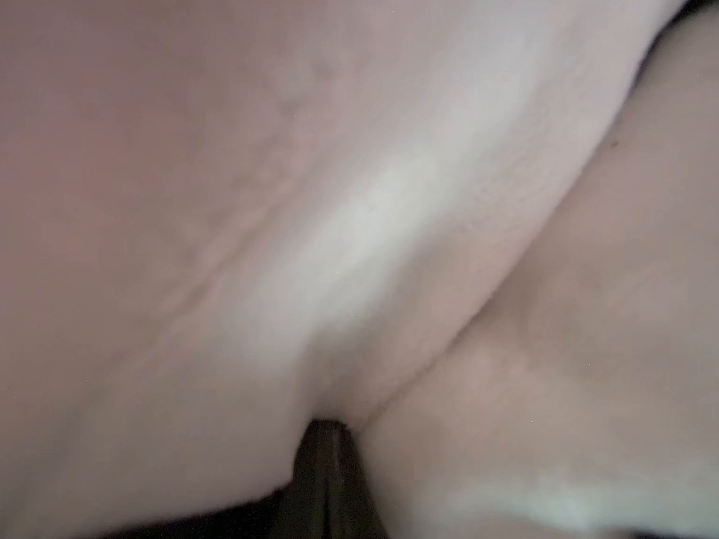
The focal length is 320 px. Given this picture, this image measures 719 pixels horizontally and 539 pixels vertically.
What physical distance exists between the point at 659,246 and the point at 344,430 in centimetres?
8.7

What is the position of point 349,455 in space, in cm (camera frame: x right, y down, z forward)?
(-0.3, 4.3, 8.0)

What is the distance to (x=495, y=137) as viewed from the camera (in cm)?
7.3

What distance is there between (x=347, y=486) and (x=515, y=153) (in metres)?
0.08

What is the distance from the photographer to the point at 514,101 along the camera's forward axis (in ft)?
0.23

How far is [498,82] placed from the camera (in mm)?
67

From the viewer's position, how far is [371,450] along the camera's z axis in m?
0.10

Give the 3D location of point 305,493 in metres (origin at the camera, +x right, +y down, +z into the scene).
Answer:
(-0.012, 0.044, 0.067)

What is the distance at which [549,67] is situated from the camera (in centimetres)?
7.2

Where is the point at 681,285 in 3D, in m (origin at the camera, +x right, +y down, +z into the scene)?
(0.068, 0.003, 0.076)

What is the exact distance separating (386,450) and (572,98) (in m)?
0.10

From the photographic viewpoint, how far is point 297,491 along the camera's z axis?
6.8cm

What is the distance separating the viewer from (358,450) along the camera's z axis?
9.8 cm

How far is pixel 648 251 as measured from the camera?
0.08 metres

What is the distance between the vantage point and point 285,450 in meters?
0.08

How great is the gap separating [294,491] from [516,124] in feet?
0.29
